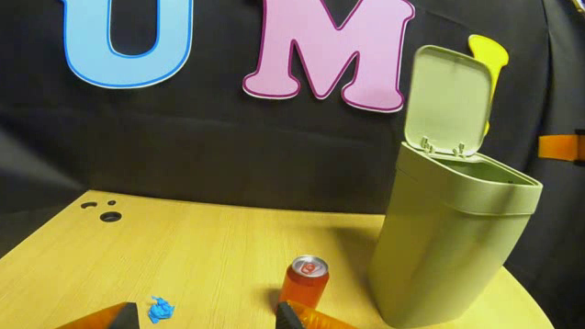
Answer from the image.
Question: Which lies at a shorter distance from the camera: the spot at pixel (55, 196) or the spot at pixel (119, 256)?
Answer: spot at pixel (119, 256)

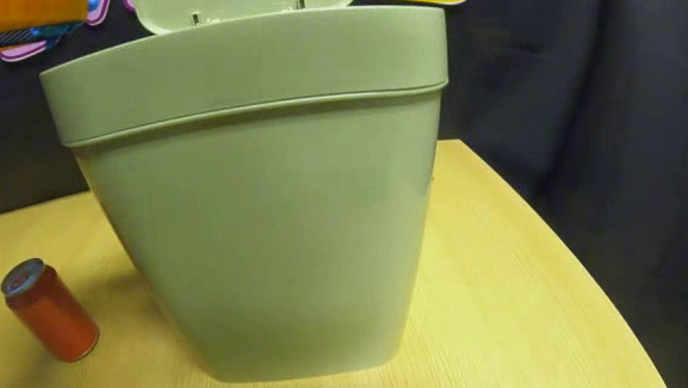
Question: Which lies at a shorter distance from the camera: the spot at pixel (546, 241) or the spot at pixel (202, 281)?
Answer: spot at pixel (202, 281)

